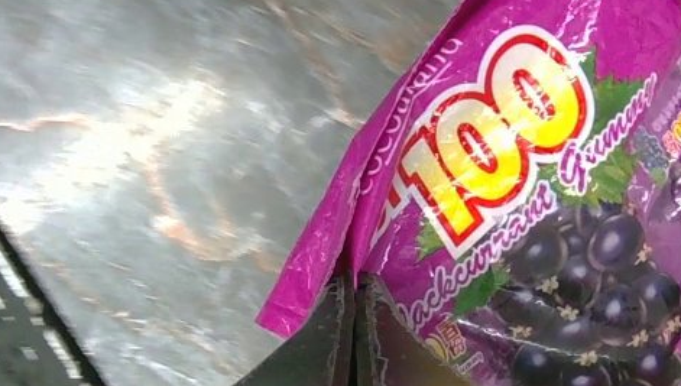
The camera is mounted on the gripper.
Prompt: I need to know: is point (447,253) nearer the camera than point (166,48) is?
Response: yes

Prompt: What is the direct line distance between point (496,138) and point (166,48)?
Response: 0.114 meters

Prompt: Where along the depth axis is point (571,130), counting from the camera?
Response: 0.142 meters

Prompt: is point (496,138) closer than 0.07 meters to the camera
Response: no

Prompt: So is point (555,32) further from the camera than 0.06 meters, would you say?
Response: yes

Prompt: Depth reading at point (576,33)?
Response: 0.141 meters

